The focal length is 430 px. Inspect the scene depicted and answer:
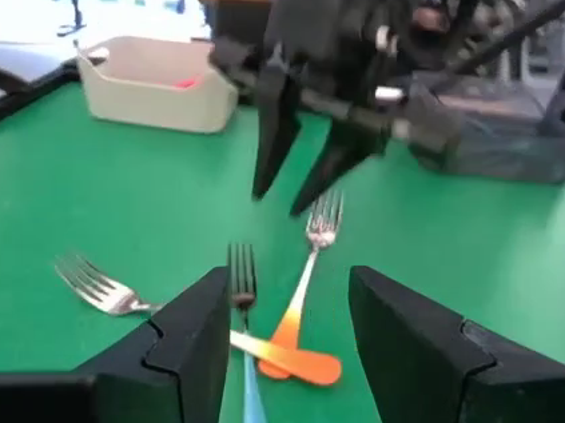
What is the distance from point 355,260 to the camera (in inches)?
14.25

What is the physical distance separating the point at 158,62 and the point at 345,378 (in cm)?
52.4

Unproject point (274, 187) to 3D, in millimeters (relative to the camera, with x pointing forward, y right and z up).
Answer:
(449, -9, 25)

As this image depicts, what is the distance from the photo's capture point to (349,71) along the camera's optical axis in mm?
276

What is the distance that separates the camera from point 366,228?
404 mm

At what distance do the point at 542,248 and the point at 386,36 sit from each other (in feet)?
0.922

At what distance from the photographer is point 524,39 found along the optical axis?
571 mm

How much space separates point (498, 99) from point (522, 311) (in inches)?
14.62

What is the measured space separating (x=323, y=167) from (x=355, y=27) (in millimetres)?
89

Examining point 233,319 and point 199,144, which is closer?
point 233,319

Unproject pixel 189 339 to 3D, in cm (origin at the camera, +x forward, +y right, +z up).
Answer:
(6.7, -1.5, -2.0)

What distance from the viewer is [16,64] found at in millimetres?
3068

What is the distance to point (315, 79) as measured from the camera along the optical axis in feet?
0.938

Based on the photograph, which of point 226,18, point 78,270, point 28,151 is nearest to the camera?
point 78,270

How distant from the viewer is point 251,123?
1.912ft

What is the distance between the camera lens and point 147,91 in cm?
50.7

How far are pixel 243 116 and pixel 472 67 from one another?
0.310m

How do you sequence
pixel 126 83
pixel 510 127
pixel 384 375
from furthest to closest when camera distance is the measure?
pixel 510 127 → pixel 126 83 → pixel 384 375

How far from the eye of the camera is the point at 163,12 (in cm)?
420.3

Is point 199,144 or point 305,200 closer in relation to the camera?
point 305,200

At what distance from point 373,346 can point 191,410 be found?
0.140ft

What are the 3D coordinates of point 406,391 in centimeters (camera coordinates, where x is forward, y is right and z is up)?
(7.8, 2.2, -3.2)

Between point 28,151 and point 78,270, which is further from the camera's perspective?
point 28,151
